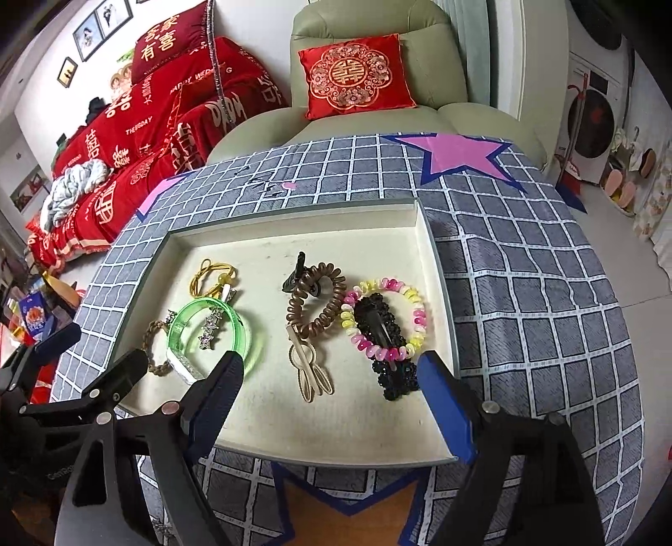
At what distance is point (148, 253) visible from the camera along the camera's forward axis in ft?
1.033

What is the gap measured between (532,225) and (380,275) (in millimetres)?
198

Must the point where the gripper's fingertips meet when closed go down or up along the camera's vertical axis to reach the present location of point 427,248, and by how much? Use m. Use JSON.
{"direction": "up", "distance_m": 0.068}

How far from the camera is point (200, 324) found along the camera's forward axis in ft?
0.717

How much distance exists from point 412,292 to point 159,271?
269 millimetres

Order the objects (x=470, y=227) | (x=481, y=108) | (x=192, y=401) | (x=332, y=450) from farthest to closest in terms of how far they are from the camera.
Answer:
(x=481, y=108), (x=470, y=227), (x=332, y=450), (x=192, y=401)

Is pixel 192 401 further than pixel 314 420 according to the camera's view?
No

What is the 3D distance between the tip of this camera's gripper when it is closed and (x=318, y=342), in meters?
0.061

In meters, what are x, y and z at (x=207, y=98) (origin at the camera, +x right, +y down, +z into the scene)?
(-0.508, -0.783, 0.774)

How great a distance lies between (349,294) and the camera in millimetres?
191

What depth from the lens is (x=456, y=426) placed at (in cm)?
7.0

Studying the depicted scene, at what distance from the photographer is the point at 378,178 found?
11.88 inches

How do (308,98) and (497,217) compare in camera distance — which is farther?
(308,98)

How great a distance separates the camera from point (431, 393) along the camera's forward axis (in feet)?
0.312

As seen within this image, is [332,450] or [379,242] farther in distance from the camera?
[379,242]

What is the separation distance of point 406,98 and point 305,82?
16.94 inches

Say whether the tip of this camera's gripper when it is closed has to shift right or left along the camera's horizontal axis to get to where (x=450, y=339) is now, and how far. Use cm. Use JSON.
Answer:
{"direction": "right", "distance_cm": 7.2}

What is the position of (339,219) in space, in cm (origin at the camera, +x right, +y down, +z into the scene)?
(1.0, -6.5, 24.3)

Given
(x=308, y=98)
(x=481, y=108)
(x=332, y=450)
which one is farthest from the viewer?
(x=308, y=98)

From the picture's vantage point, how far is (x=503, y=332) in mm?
163

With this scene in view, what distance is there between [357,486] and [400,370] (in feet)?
0.276

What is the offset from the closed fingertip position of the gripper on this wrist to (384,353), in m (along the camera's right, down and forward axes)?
(0.034, 0.006, 0.028)

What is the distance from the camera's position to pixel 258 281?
23.4 cm

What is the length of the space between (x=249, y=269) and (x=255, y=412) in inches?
5.38

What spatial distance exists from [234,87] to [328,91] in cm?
54.1

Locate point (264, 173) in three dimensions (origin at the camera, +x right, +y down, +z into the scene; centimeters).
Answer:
(-10.1, -17.7, 36.8)

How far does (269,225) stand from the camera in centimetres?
25.6
